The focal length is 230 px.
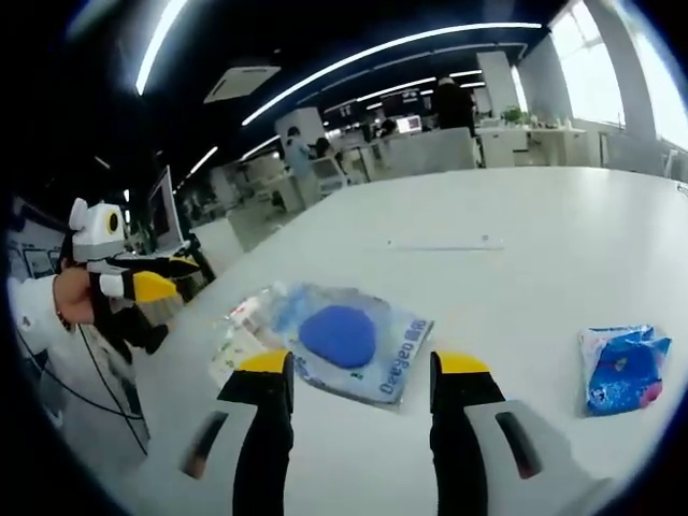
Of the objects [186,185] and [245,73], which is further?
[186,185]

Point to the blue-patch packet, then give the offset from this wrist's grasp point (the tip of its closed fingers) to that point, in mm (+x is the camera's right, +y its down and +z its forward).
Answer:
(344, 339), offset (-25, 49, 125)

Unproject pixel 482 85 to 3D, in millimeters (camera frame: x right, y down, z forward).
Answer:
(2953, -3869, 3658)

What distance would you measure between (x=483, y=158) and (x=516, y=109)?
1.14 metres

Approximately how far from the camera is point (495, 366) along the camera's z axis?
178 mm

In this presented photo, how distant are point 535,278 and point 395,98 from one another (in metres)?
3.40

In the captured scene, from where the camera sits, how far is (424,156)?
3.491 feet

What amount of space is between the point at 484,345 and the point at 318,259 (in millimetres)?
395

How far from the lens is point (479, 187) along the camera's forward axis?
0.61 metres

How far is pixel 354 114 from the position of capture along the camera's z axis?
3.06 metres

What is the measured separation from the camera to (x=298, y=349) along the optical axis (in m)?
0.27

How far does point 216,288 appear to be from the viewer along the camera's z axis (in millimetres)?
559

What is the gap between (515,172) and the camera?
65.0 centimetres

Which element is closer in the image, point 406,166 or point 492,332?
point 492,332

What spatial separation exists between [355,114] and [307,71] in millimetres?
1492

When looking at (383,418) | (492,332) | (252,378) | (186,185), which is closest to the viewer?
(252,378)

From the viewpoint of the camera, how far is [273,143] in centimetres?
468.5

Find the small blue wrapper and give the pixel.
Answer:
(621, 368)

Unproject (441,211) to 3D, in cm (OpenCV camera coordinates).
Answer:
(21.5, -9.9, 54.1)
